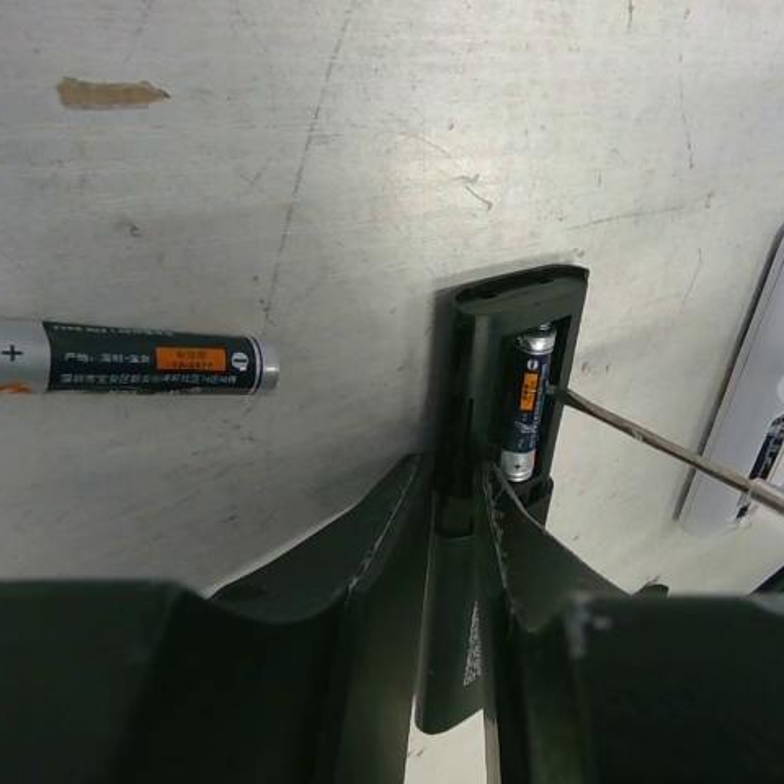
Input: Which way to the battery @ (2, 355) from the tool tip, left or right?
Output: Left.
